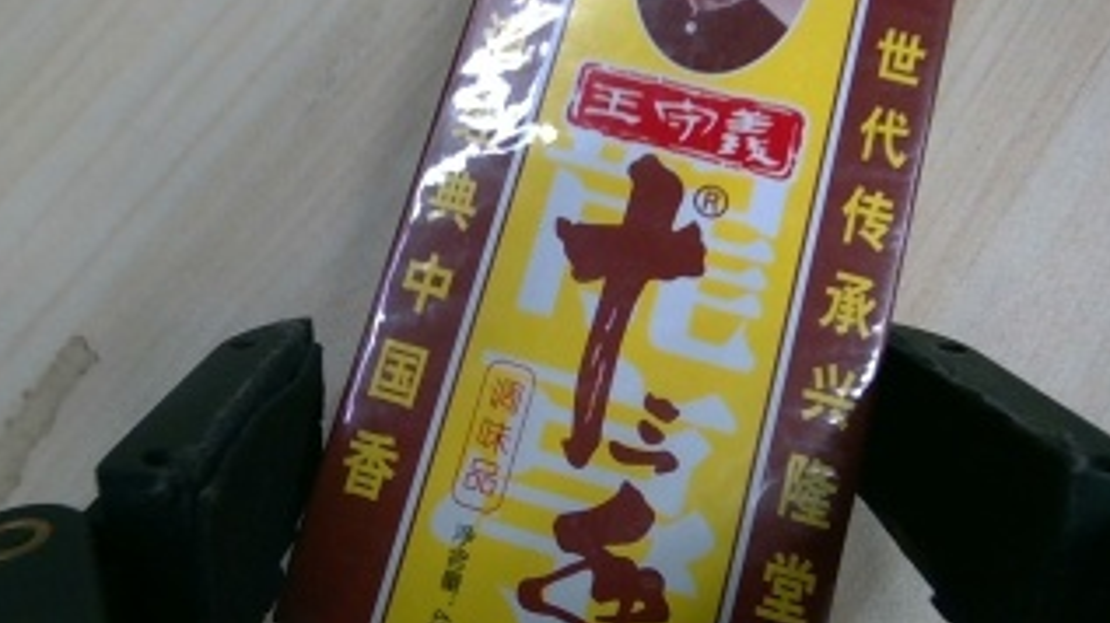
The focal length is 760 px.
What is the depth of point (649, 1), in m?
0.085
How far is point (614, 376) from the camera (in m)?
0.079
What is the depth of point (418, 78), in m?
0.122
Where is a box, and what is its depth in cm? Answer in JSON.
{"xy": [572, 540], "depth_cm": 7.7}
